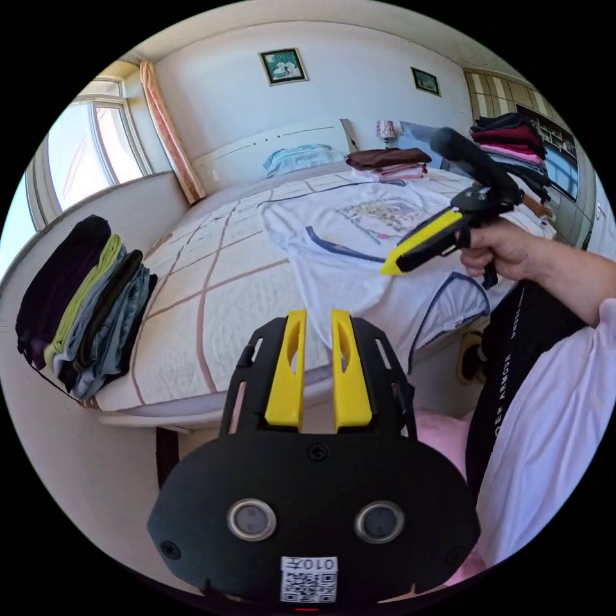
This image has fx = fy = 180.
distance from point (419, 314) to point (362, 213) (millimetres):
266
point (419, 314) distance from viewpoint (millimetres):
240
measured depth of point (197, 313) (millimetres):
271
